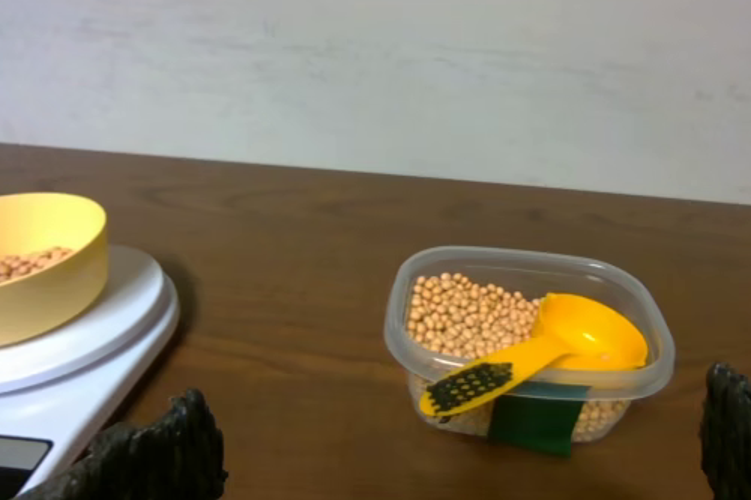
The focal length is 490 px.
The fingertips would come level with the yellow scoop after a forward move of 0.184m.
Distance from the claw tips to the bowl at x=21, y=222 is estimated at 0.367m.
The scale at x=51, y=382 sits 0.271m from the camera.
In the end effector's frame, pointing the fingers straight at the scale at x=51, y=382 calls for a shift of 0.222m to the left and 0.105m down.
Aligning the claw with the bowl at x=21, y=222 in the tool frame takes 0.284m to the left and 0.042m down.
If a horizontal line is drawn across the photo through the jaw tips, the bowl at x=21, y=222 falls above it.
